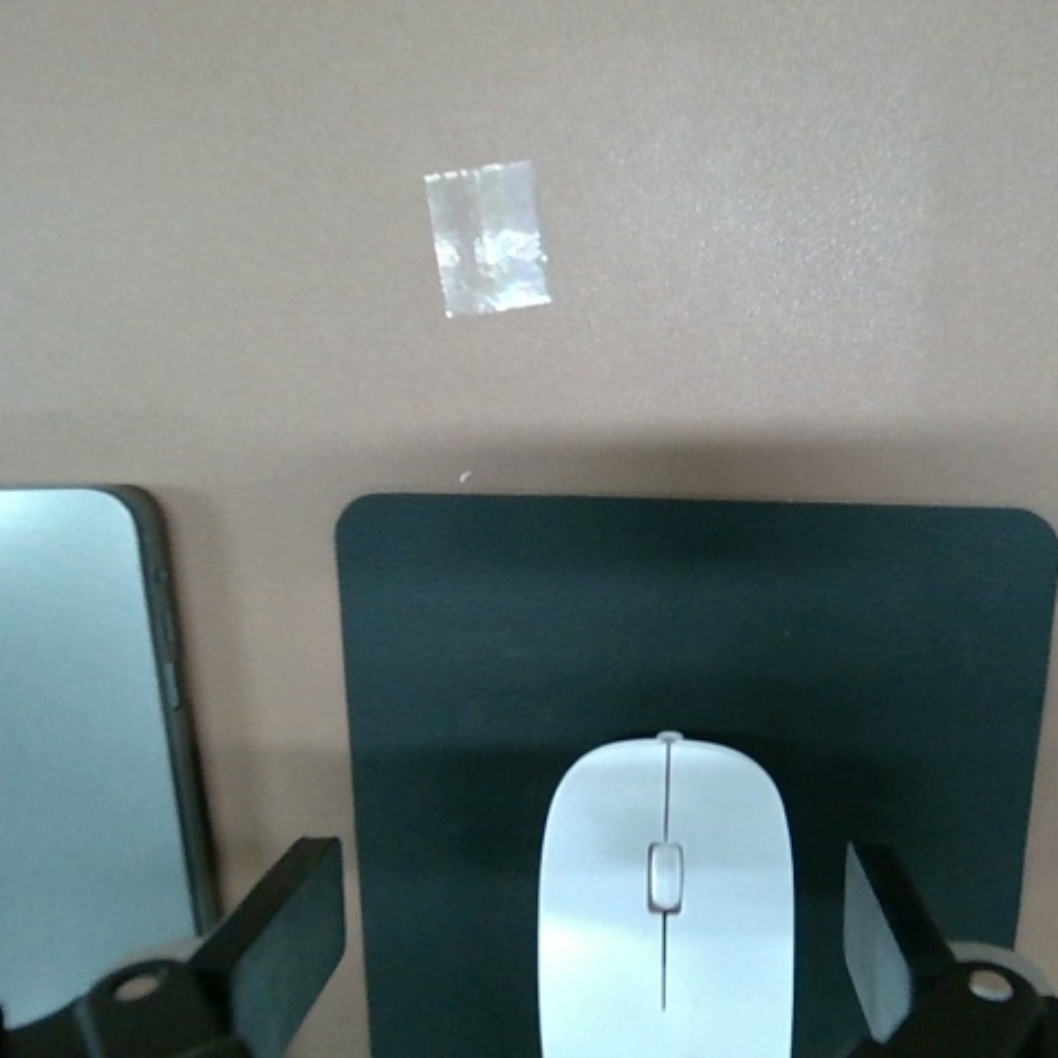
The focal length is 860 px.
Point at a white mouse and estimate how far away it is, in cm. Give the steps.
Location: (666, 948)
Endpoints: (541, 894), (792, 894)
Apparent size = 792 - 541 = 251 px
Actual size: about 5.6 cm
Depth = focal length * actual size / apparent size = 860 * 5.6 / 251 = 19.2 cm
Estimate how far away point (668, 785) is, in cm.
19.1
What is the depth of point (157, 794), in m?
0.203
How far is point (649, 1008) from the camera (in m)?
0.192
